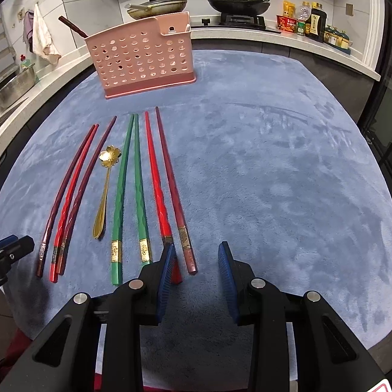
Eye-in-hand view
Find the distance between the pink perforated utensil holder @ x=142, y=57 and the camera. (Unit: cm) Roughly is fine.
25 centimeters
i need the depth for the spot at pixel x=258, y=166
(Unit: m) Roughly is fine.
0.19 meters
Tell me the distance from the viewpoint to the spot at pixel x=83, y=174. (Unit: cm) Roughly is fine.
21 centimeters
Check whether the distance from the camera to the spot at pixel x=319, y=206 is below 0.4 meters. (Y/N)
Y
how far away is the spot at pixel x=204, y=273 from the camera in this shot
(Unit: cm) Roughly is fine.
14 centimeters
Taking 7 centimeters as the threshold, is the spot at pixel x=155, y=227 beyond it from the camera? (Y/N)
Y
